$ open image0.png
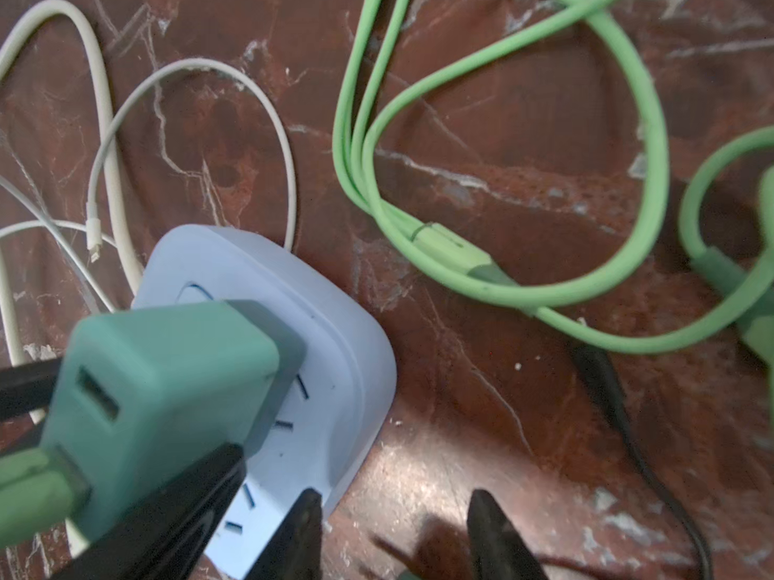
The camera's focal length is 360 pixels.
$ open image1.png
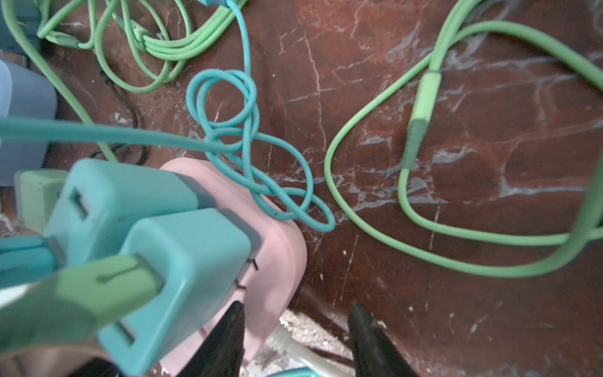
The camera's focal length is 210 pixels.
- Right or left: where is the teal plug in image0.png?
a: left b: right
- a
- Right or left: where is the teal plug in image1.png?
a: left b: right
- a
